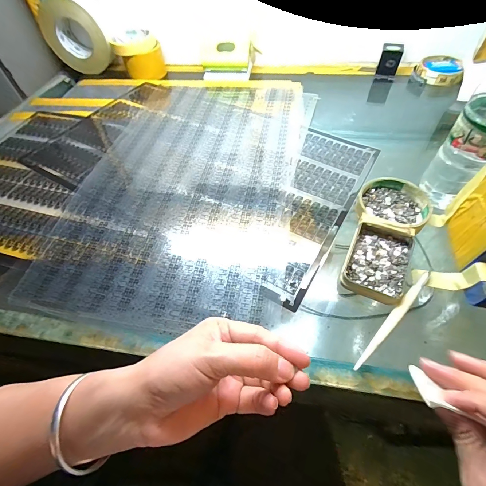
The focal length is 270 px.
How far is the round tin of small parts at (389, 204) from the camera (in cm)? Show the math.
Opposite edges: (359, 191), (429, 216)
True span across the view: about 9.3 cm
Span in the image = sqrt((429 - 359)^2 + (216 - 191)^2) = 74 px
Depth = focal length * true span / span in the image = 270 * 9.3 / 74 = 33.9 cm
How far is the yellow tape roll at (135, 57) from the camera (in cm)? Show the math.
Opposite edges: (115, 54), (163, 54)
True span across the view: about 10.4 cm
Span in the image = 163 - 115 = 48 px
Depth = focal length * true span / span in the image = 270 * 10.4 / 48 = 58.5 cm
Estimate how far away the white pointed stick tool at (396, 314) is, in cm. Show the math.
Opposite edges: (429, 272), (354, 370)
True span across the view: about 12.0 cm
Span in the image = sqrt((429 - 354)^2 + (370 - 272)^2) = 123 px
Depth = focal length * true span / span in the image = 270 * 12.0 / 123 = 26.3 cm
